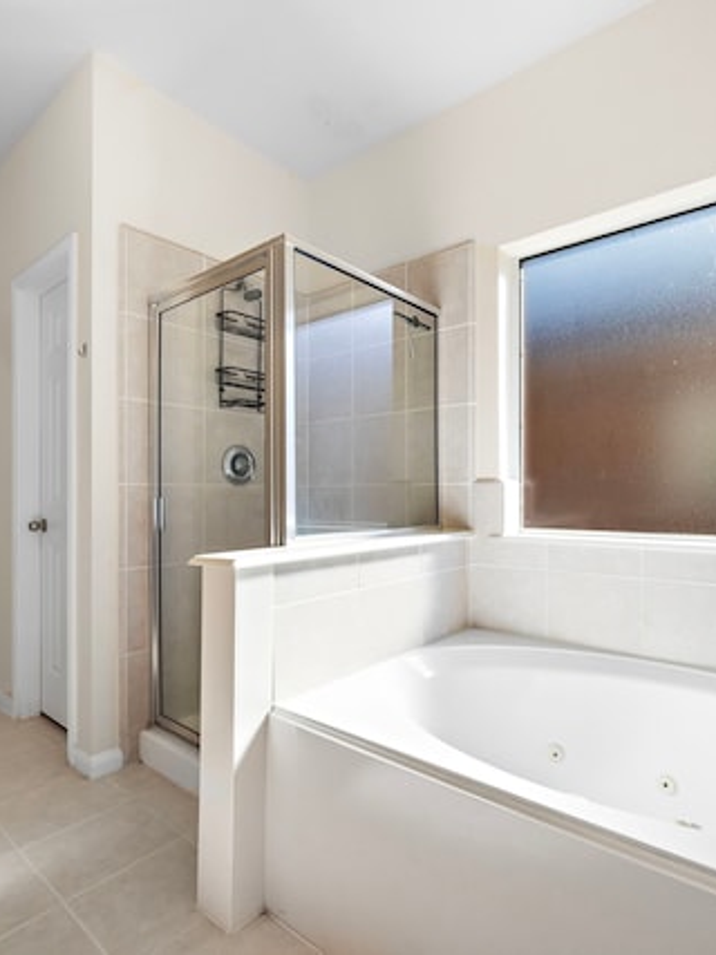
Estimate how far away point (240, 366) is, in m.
1.812
